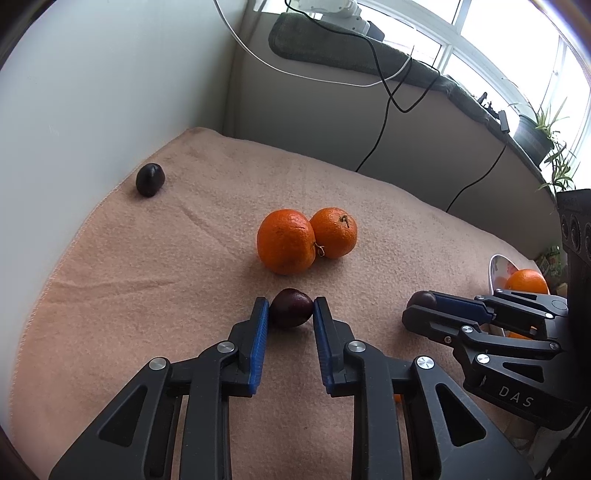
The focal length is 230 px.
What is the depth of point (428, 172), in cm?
37.3
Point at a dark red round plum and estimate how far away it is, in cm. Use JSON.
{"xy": [291, 307], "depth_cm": 11.3}
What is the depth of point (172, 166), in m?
0.187
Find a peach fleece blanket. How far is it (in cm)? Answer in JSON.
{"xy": [155, 258], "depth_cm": 12.7}
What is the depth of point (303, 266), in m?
0.137
